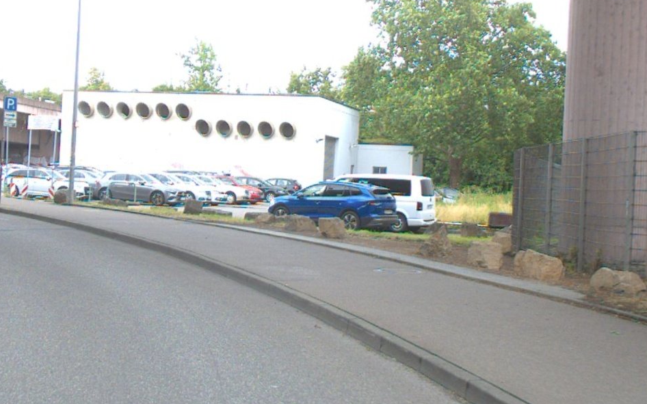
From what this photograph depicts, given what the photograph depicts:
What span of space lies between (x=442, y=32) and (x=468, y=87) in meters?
4.30

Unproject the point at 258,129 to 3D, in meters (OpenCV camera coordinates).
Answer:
(-4.38, -4.69, 74.70)

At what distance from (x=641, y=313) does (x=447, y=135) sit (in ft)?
228

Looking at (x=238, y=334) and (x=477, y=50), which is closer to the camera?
(x=238, y=334)

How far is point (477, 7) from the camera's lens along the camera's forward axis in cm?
7879

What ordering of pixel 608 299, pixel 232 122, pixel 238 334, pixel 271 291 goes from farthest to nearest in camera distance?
pixel 232 122
pixel 271 291
pixel 608 299
pixel 238 334

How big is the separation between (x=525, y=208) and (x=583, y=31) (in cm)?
388

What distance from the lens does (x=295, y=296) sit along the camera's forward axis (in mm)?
12747

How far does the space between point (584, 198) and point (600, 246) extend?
1241 millimetres

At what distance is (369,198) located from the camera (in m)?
36.2

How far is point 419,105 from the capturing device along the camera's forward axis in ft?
256

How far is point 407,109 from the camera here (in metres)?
80.1

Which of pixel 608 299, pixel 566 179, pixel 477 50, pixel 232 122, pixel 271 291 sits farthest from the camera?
pixel 477 50

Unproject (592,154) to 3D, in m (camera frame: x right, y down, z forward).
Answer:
(4.46, -0.76, 18.71)

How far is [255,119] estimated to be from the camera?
74785 mm

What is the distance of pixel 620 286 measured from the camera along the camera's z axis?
1412 cm

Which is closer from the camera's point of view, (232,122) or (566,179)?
(566,179)

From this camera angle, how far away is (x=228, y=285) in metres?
14.2

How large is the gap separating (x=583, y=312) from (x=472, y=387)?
13.2ft

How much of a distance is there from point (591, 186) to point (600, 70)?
3487 millimetres

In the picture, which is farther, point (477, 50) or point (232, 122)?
point (477, 50)

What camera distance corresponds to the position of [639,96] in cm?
2115

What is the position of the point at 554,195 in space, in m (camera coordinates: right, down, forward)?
(4.34, -0.13, 21.23)
